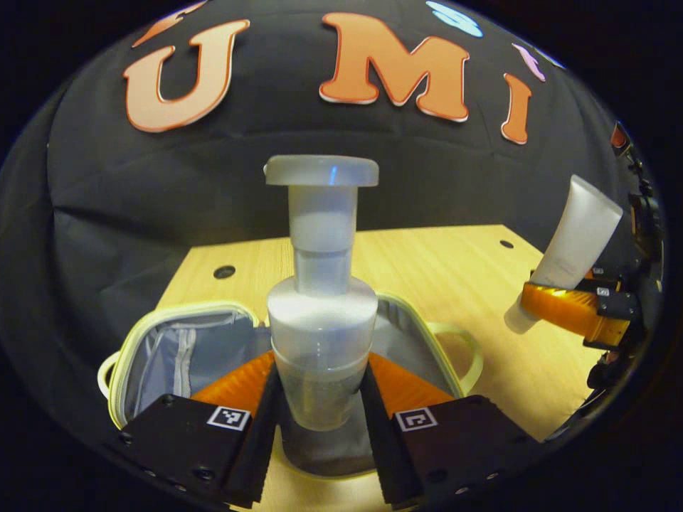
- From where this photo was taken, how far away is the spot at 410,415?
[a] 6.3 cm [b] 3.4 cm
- a
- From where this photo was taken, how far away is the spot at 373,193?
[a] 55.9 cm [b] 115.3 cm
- a
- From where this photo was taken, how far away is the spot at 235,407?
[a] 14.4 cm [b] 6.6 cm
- b
